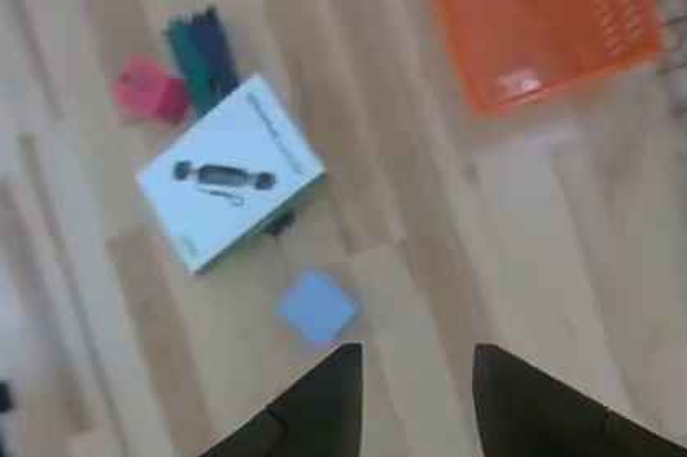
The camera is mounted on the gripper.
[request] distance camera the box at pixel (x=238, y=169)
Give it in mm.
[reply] about 349 mm
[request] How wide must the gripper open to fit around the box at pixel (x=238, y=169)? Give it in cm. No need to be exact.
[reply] about 11 cm
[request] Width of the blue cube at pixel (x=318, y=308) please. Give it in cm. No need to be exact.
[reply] about 4 cm
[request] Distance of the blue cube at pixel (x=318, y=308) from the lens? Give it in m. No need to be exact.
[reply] about 0.36 m
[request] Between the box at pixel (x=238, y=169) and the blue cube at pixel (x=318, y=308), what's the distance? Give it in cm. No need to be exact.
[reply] about 11 cm
